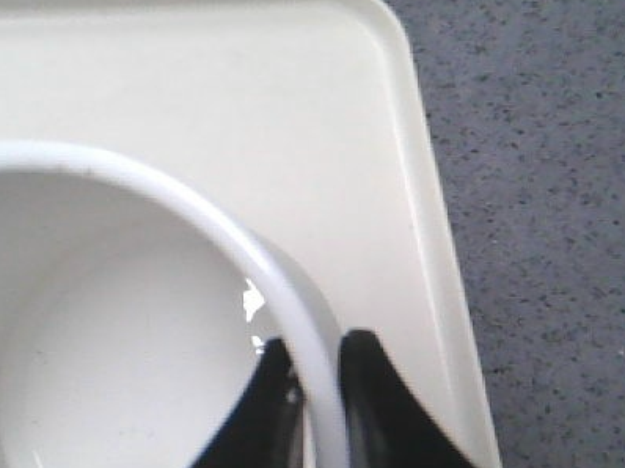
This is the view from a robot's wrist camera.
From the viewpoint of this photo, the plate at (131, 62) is 0.294 meters away.
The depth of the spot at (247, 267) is 0.112 meters.
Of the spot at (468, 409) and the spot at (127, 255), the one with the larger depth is the spot at (468, 409).
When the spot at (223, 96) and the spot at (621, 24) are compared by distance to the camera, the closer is the spot at (223, 96).
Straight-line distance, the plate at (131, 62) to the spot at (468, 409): 0.180 meters.
